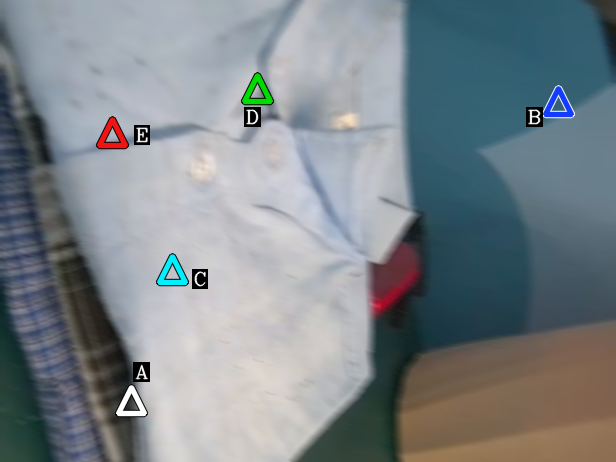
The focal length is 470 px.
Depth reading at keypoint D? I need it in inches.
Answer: 8.5 inches.
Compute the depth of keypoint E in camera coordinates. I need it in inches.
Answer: 5.8 inches.
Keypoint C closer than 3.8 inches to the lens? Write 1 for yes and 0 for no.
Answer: 0
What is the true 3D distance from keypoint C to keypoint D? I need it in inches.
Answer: 3.7 inches.
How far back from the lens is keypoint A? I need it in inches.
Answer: 6.7 inches.
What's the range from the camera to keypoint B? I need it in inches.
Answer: 18.8 inches.
